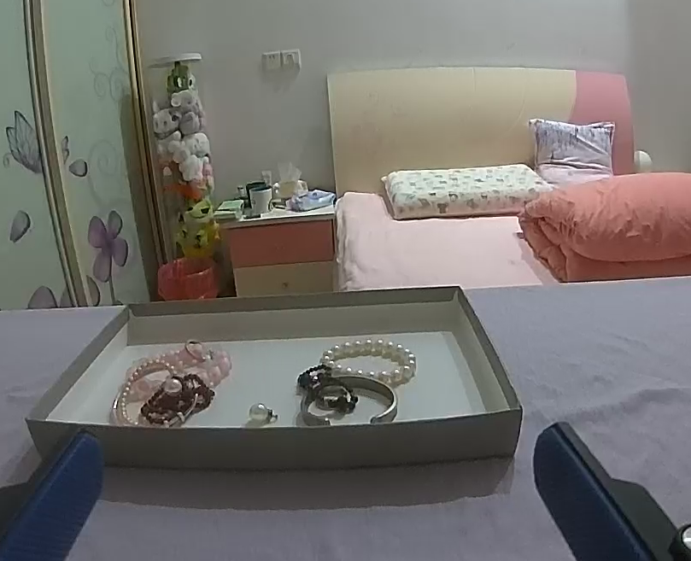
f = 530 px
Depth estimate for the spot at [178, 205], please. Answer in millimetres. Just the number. 2300
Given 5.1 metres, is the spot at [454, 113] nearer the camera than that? Yes.
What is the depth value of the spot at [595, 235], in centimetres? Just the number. 121
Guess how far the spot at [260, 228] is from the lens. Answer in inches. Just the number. 84
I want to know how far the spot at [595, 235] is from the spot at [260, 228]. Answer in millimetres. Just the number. 1346
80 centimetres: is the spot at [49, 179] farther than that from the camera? Yes.
